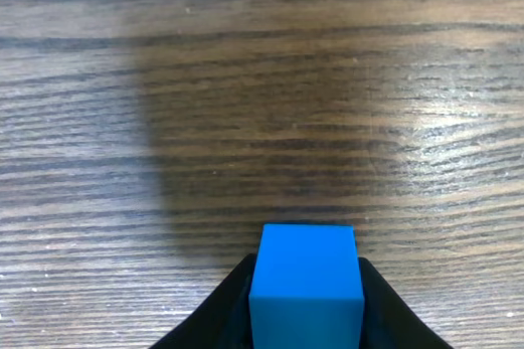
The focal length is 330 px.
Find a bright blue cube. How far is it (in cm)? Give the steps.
Location: (306, 296)
Edge pixels: (251, 287), (361, 287)
Size in pixels = 361 - 251 = 110 px
Actual size ≈ 2.6 cm
Depth = focal length · actual size / size in pixels = 330 · 2.6 / 110 = 7.8 cm
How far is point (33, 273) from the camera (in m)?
0.11
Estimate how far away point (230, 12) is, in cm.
7.0
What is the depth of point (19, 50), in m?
0.07
